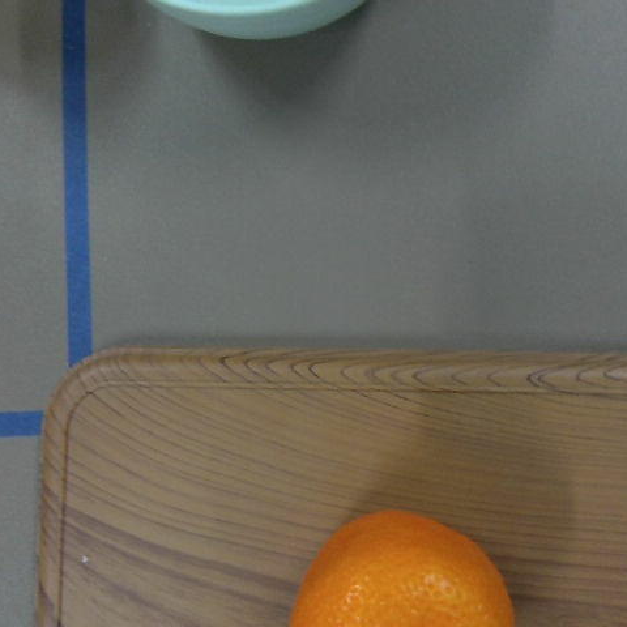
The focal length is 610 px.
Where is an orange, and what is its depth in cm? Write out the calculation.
Position in the image: (393, 568)
Opposite edges: (308, 568), (497, 568)
Span in pixels = 497 − 308 = 189 px
Physical span ≈ 6.0 cm
Distance from the camera = focal length × physical span / span in pixels = 610 × 6.0 / 189 = 19.4 cm
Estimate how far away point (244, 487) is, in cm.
22.3
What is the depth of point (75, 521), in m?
0.23
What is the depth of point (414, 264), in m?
0.24
